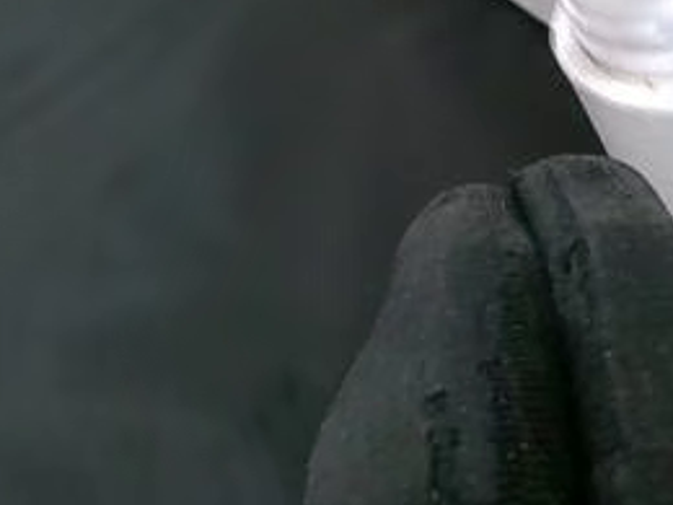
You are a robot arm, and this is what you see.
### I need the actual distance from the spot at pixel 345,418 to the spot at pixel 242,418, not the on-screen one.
About 14.2 cm

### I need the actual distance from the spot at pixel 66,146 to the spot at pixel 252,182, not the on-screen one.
About 7.5 cm

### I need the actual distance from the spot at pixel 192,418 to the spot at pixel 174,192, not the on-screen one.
About 6.8 cm

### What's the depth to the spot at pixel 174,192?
About 26.3 cm

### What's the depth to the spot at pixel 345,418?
About 7.0 cm

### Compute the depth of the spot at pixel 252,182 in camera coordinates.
About 25.1 cm

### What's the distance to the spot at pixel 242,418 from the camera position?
About 20.9 cm

